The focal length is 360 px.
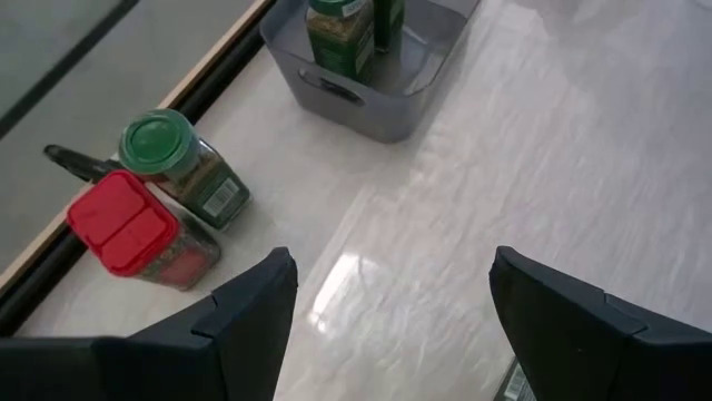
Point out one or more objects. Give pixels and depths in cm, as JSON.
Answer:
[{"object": "green-lidded jar", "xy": [178, 167], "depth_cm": 21.9}, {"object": "red-topped box", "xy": [137, 232], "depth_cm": 22.0}]

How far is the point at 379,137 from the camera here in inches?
12.70

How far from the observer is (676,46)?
0.363 metres

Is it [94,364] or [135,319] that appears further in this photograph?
[135,319]

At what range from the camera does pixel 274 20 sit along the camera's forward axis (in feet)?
0.928

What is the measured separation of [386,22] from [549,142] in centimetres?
18.3

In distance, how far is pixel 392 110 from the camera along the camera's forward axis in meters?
0.271

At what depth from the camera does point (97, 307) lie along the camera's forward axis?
289 millimetres

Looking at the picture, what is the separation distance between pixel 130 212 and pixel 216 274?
0.092m

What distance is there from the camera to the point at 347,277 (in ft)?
0.952

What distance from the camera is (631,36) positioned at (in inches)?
14.59

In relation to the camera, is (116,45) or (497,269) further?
(116,45)

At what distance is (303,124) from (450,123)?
13.9 cm

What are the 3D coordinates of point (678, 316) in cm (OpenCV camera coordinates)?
(24.1, 8.5, 27.0)

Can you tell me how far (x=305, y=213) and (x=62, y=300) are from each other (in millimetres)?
210

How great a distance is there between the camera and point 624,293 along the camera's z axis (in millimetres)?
278

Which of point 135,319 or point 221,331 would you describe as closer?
point 221,331

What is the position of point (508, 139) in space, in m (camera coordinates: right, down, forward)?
(0.138, -0.059, 0.330)
